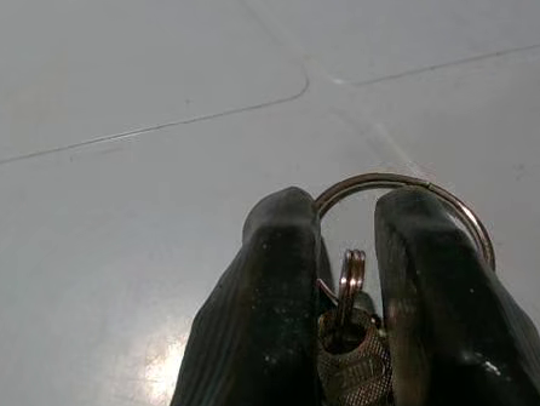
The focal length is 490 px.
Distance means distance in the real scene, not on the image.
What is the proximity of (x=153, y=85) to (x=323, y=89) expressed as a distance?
50 millimetres

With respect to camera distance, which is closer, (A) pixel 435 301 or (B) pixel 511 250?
(A) pixel 435 301

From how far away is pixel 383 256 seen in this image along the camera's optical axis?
93 millimetres

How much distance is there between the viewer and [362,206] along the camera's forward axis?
12.1cm

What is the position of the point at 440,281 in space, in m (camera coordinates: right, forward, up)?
(0.023, 0.066, -0.011)

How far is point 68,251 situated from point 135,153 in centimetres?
3.1

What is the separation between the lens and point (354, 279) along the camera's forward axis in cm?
10.3

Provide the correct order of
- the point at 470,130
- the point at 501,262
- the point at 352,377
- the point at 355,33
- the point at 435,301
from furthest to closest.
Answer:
the point at 355,33 → the point at 470,130 → the point at 501,262 → the point at 352,377 → the point at 435,301

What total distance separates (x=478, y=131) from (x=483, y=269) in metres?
0.078

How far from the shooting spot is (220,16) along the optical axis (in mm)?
168

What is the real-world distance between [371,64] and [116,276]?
0.098 meters

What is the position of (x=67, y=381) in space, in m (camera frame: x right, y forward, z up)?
(-0.037, 0.094, -0.033)

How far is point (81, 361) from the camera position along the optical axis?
0.096m

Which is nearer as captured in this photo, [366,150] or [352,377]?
[352,377]

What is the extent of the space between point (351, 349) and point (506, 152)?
0.074 metres

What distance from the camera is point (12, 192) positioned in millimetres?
122

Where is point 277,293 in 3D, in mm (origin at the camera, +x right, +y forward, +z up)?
(1, 66, -12)

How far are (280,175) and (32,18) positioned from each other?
11.0 cm

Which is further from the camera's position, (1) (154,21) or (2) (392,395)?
(1) (154,21)

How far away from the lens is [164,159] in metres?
0.127

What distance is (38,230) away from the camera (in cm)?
11.5

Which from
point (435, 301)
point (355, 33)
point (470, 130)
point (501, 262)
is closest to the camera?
point (435, 301)

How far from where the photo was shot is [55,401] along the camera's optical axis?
9.2 cm
